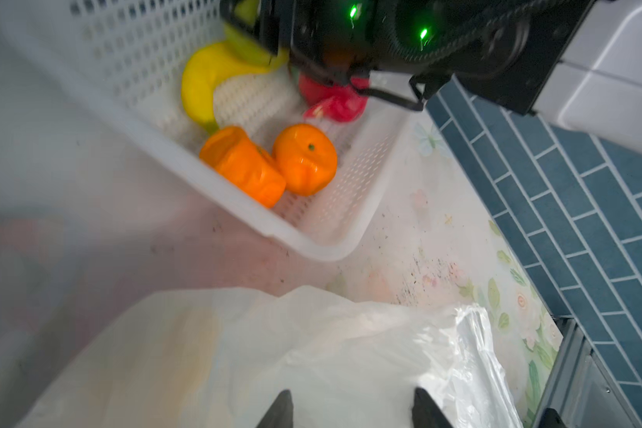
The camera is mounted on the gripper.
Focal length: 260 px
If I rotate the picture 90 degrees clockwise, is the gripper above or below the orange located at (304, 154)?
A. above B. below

B. below

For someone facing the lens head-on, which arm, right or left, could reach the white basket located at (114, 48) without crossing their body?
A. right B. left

A. right

